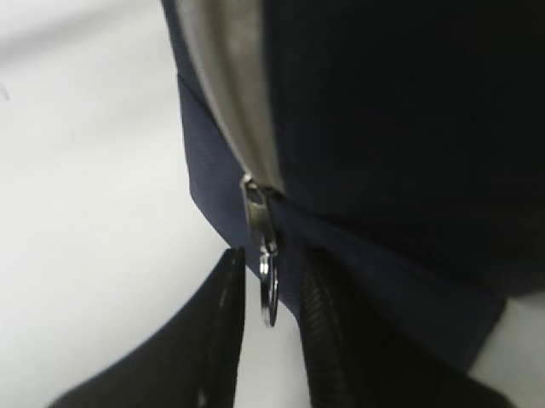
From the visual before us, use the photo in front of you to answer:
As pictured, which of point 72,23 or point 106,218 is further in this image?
point 72,23

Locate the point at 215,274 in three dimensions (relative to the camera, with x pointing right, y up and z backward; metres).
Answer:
(-0.014, -0.021, -0.101)

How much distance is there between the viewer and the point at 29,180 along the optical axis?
272 millimetres

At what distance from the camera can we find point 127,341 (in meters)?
0.186

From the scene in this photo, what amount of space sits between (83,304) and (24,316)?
29mm

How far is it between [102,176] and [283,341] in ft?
0.525

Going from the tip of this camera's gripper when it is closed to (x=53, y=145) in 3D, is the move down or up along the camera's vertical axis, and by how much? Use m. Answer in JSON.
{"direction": "up", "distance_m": 0.055}

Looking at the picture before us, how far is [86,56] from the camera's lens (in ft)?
1.238

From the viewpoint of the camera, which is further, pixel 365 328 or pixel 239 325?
pixel 239 325

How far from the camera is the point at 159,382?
2.40 inches

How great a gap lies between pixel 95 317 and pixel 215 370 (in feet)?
0.501

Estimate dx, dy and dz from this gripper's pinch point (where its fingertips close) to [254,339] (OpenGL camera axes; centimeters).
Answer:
(-0.7, -3.9, -5.7)

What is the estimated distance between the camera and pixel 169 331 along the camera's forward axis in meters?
0.077

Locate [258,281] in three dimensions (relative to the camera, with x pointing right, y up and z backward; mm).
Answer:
(-8, -44, -197)

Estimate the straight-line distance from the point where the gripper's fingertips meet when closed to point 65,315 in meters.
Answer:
0.130

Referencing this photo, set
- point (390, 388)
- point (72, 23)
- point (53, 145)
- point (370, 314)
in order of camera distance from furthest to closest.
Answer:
point (72, 23), point (53, 145), point (370, 314), point (390, 388)

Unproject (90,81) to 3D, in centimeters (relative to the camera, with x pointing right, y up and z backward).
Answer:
(-15.2, 8.9, -34.7)

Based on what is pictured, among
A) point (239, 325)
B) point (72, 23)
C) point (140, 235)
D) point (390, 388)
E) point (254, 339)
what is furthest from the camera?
point (72, 23)

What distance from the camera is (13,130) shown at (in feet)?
1.028

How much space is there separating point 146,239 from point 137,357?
16.3cm

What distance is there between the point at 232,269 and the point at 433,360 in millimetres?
50

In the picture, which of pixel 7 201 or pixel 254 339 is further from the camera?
pixel 7 201

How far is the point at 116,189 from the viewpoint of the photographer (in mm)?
254

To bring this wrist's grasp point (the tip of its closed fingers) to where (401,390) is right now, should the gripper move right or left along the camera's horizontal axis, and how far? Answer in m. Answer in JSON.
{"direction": "right", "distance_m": 0.019}

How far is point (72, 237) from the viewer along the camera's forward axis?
233mm

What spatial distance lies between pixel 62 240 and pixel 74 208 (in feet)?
0.077

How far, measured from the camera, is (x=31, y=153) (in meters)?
0.290
